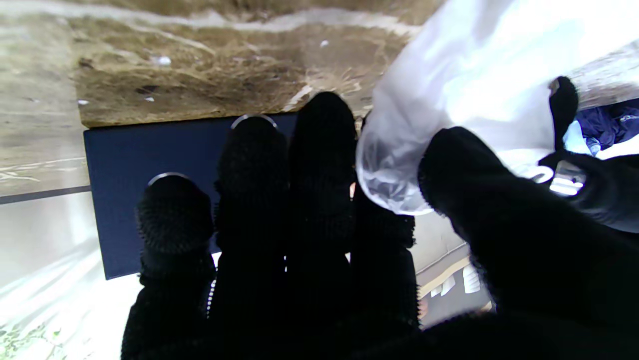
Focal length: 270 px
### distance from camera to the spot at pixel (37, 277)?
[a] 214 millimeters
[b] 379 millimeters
[b] 379 millimeters

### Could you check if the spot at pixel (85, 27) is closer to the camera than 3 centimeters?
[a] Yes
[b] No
[b] No

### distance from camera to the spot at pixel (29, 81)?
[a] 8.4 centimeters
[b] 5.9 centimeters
[a] 8.4 centimeters

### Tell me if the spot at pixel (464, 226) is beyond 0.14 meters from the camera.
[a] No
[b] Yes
[a] No

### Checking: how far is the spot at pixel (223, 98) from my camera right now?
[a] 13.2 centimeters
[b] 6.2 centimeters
[a] 13.2 centimeters

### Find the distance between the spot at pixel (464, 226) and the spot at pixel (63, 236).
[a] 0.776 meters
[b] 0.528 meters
[b] 0.528 meters

